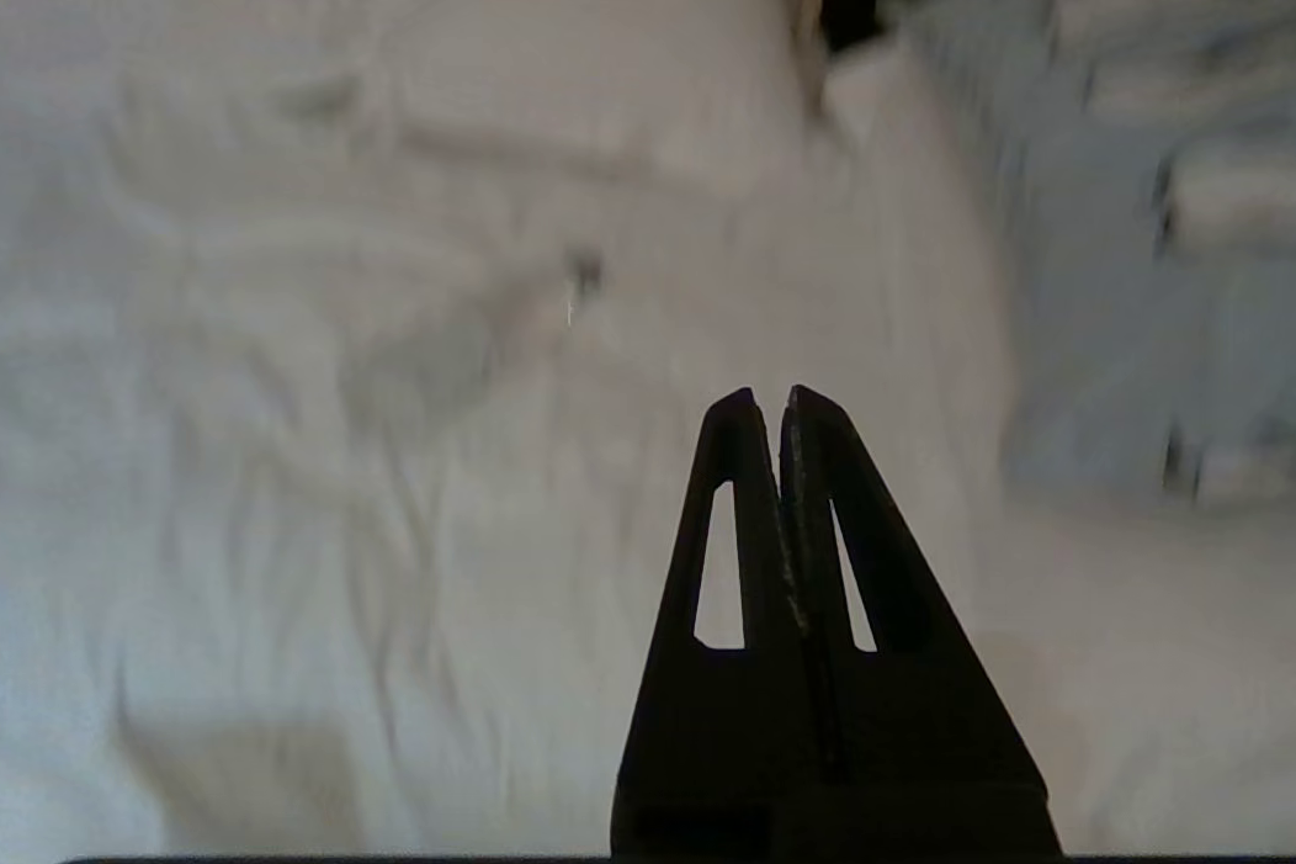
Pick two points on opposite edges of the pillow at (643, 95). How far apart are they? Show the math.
Real size ≈ 40.1 cm
Edge pixels: (394, 95), (802, 95)
Size in the image = 802 - 394 = 408 px
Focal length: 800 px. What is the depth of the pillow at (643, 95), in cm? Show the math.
Distance from the camera = focal length · real size / size in the image = 800 · 40.1 / 408 = 78.6 cm
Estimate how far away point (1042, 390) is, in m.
0.37
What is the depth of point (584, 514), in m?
0.51
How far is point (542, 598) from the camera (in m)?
0.47
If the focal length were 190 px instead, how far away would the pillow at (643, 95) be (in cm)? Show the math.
Distance from the camera = focal length · real size / size in the image = 190 · 40.1 / 408 = 18.7 cm
